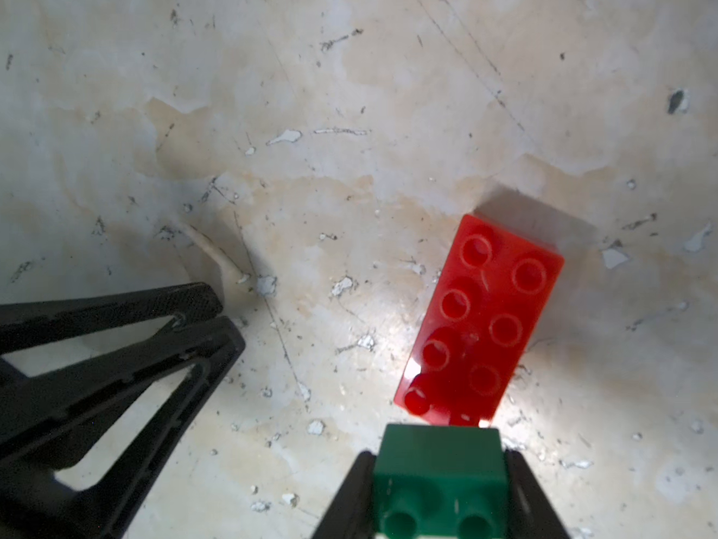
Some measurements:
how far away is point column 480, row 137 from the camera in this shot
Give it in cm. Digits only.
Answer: 11.4
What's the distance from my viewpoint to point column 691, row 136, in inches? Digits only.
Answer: 3.5
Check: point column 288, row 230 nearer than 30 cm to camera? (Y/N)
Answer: Y
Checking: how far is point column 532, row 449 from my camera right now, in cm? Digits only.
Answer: 12.4
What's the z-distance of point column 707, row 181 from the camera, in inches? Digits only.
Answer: 3.5
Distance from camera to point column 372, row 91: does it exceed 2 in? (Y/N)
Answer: Y
